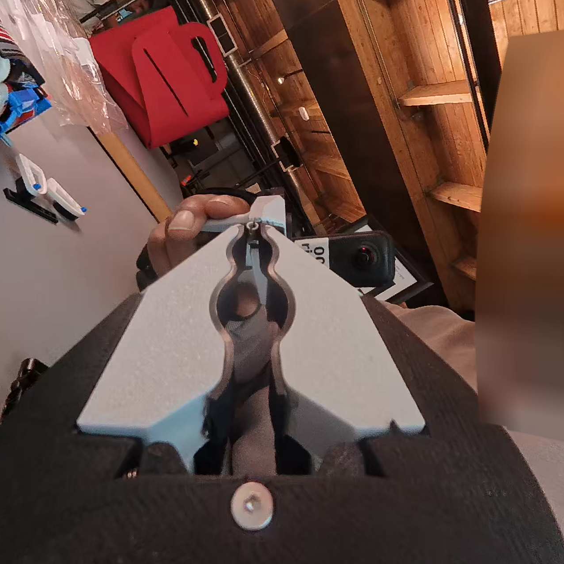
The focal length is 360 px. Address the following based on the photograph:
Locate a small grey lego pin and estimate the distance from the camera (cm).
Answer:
(253, 226), 13.2 cm

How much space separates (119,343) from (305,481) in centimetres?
4.9

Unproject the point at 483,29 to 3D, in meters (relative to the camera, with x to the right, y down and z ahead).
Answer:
(1.429, -1.811, 2.568)

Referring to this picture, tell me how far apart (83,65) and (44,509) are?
646mm

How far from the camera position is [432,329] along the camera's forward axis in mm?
396

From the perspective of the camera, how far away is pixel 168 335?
8.2 centimetres

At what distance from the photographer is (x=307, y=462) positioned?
276 millimetres

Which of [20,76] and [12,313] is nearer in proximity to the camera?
[12,313]

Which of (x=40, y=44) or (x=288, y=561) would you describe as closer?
(x=288, y=561)

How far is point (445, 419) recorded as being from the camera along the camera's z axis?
0.070 meters

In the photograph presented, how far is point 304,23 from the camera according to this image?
363.7cm

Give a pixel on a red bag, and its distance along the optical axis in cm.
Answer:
(165, 84), 87.6 cm

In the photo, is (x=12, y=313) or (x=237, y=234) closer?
(x=237, y=234)

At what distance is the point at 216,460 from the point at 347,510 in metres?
0.273

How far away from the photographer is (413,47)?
375.2 centimetres

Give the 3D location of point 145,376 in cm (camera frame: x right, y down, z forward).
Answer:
(-2.8, 1.9, 7.2)

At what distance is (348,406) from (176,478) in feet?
0.109

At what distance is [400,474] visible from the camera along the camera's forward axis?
0.201ft

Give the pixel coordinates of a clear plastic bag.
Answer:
(36,20)

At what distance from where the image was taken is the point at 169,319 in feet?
0.282
